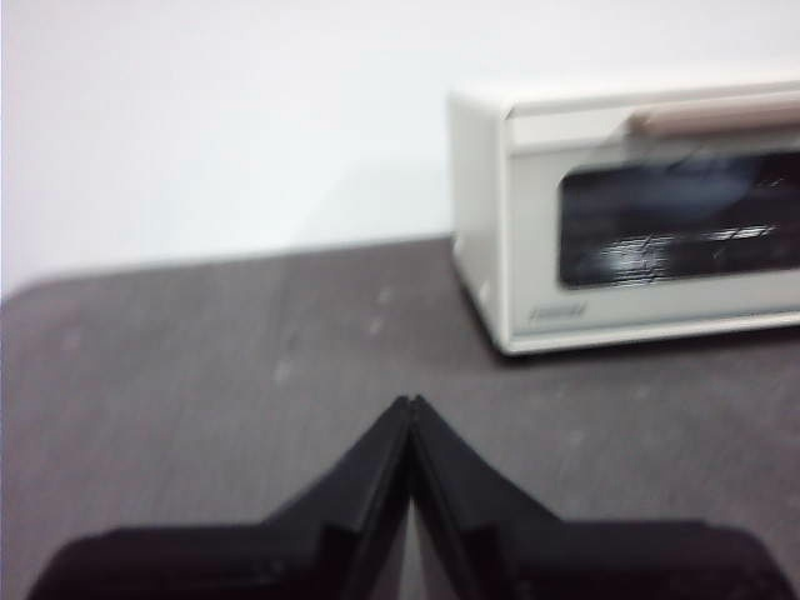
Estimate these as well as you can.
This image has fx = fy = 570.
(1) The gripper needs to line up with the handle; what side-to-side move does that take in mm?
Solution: Right 217 millimeters
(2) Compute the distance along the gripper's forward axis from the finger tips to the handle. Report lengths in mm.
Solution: 251 millimeters
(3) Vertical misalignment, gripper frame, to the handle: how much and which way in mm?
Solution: Up 57 millimeters
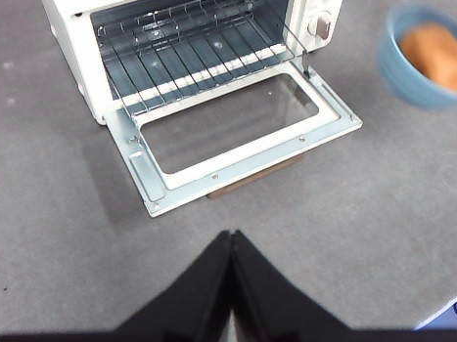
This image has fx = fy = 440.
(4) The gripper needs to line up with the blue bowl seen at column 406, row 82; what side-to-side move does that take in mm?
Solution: Right 172 millimeters
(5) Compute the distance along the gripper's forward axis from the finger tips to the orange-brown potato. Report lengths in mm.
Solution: 346 millimeters
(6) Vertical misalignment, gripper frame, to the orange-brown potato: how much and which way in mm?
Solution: Up 15 millimeters
